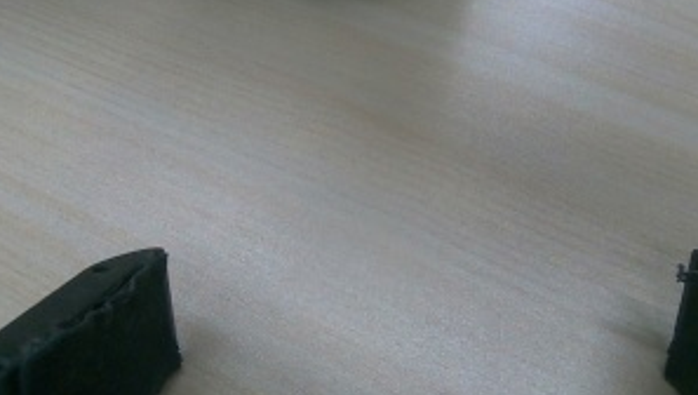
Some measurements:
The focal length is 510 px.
point (297, 252) behind point (165, 346) (depth) ... 28 mm.
nearer the camera, point (85, 335) or point (48, 259) ... Point (85, 335).
point (349, 151) depth ... 122 mm.
